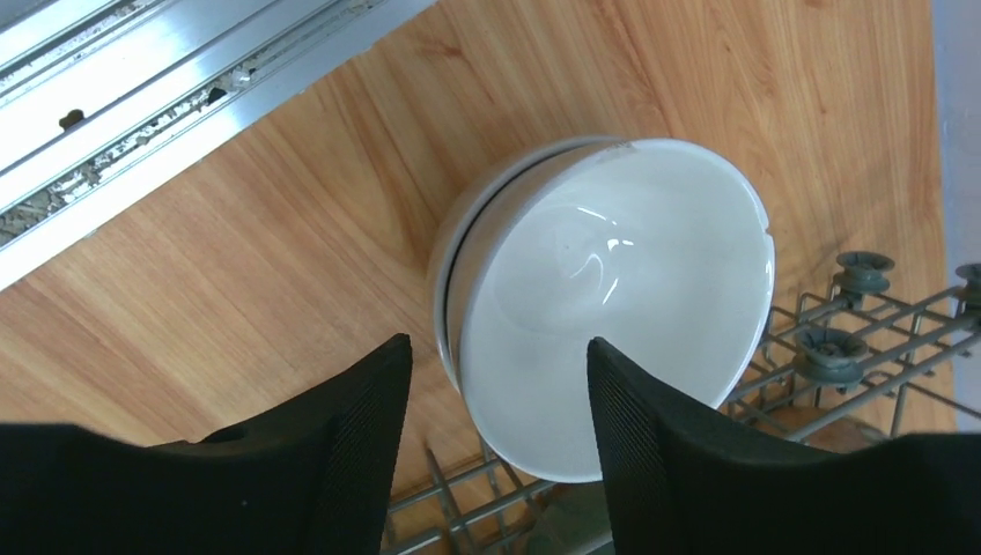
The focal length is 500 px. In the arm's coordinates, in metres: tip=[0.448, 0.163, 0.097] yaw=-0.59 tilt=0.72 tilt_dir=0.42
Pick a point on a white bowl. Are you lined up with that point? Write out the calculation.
White bowl: pixel (618, 245)
Going straight down, the gripper lands at: (421, 276)
Error right in the picture ≈ 0.065 m
Error up in the picture ≈ 0.020 m
Picture right, in the arm's axes = (cos(yaw), sin(yaw)) = (cos(-0.59), sin(-0.59)) = (0.831, -0.556)
Picture up, in the arm's axes = (-sin(yaw), cos(yaw)) = (0.556, 0.831)
Move = error right × picture right + error up × picture up = 0.065 × (0.831, -0.556) + 0.020 × (0.556, 0.831) = (0.065, -0.020) m
New position = tip + move = (0.448, 0.163) + (0.065, -0.020) = (0.513, 0.143) m
Distance to move = √(0.065² + (-0.020)²) = 0.068 m
Lined up (within 0.02 m)? 0.068 ≥ 0.02, so no
